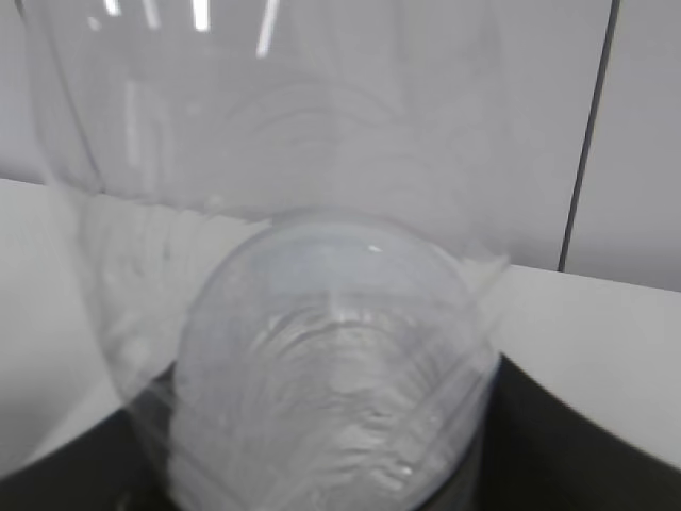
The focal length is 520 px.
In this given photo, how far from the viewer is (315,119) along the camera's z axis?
35.9cm

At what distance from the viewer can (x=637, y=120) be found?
29.1 centimetres

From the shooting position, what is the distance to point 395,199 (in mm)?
365

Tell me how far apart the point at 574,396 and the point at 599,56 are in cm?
18.0

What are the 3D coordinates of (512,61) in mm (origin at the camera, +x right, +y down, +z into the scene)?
(95, -98, 295)

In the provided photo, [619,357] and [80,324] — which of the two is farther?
[80,324]

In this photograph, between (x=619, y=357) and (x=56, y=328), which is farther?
(x=56, y=328)

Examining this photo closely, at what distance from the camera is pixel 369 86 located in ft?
1.095

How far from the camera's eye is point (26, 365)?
1.102 feet

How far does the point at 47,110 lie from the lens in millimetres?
458

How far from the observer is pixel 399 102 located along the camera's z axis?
0.333 m

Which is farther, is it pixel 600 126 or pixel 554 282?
pixel 554 282

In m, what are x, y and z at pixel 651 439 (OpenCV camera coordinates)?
(0.151, 0.099, 0.257)

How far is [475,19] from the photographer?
28.8 centimetres

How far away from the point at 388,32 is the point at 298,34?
61 mm

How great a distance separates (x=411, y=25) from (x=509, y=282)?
17.8 cm

